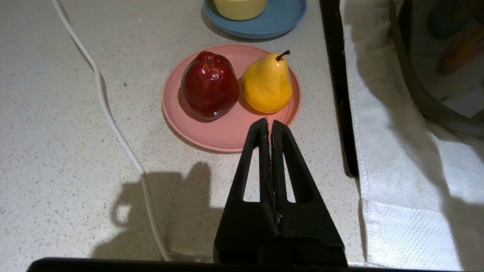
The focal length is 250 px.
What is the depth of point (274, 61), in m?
0.293
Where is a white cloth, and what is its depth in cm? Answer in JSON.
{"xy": [421, 163], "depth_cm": 31.8}
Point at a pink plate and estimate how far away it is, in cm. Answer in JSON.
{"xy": [219, 135], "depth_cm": 34.4}
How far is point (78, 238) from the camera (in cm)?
28.1
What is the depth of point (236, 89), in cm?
32.2
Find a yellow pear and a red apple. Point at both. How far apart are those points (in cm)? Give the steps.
Yellow pear: pixel (266, 81), depth ≈ 30.6 cm
Red apple: pixel (209, 79), depth ≈ 29.1 cm
Gap in the image plane ≈ 6.9 cm
Depth gap = 30.6 − 29.1 = 1.5 cm
Distance = √(gap in the image plane² + depth gap²) = √(6.9² + 1.5²) = 7.1 cm
